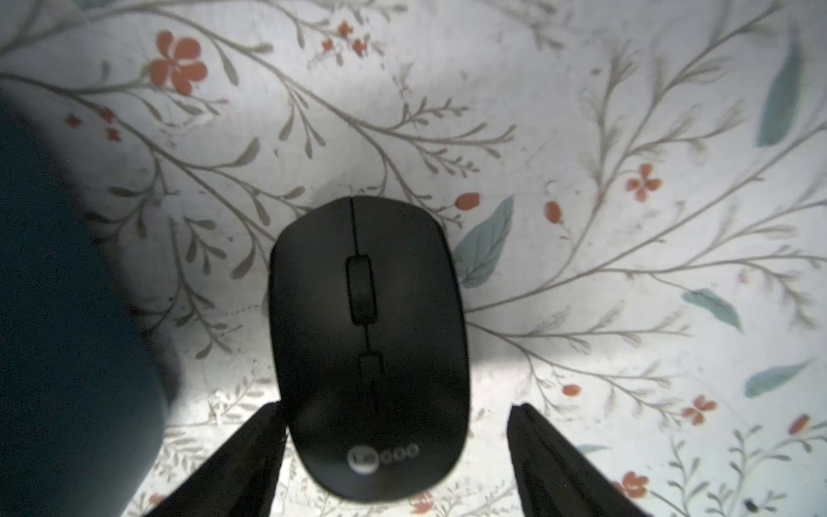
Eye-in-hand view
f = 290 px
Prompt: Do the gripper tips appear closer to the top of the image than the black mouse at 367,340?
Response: nope

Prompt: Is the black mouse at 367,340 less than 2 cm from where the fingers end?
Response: nope

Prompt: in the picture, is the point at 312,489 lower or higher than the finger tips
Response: lower

